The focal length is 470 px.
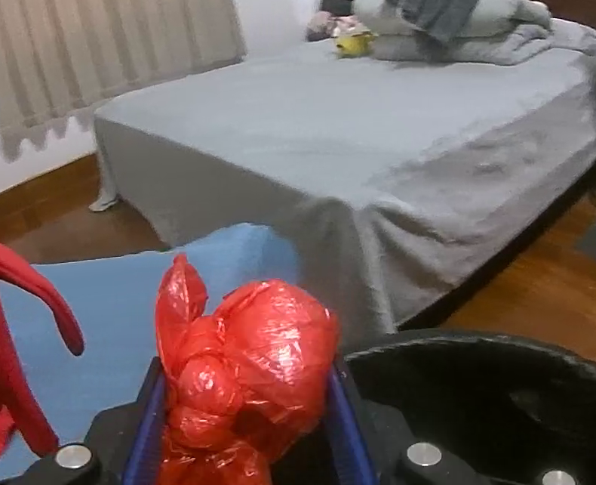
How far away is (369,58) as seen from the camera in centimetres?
193.8

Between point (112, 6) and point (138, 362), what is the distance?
2.460m

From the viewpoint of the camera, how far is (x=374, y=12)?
174.6 cm

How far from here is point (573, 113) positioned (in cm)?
126.3

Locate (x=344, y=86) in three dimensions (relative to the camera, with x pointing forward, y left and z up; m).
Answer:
(1.436, -0.156, 0.501)

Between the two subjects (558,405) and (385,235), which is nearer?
(558,405)

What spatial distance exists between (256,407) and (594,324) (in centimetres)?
116.8

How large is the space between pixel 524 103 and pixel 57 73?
2.228 m

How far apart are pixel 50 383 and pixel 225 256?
0.820 ft

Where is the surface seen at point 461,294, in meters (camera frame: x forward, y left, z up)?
(1.154, -0.428, -0.132)

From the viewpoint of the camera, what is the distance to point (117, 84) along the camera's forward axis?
2.383m

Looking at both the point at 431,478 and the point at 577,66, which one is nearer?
the point at 431,478

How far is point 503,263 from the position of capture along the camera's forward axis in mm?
1248

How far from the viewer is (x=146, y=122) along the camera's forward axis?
1521mm

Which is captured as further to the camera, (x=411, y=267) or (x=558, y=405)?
(x=411, y=267)

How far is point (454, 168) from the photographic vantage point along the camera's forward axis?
0.911 metres

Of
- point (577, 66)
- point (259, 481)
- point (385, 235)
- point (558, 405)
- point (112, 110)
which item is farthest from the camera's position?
point (112, 110)

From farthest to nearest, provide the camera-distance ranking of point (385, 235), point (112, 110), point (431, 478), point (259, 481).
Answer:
point (112, 110) → point (385, 235) → point (259, 481) → point (431, 478)

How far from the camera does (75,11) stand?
81.72 inches

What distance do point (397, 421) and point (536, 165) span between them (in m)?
1.243

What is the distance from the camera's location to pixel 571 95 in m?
1.247

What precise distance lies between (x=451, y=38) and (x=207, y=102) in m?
0.898

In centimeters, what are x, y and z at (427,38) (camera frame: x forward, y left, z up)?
(157.3, -49.8, 75.5)
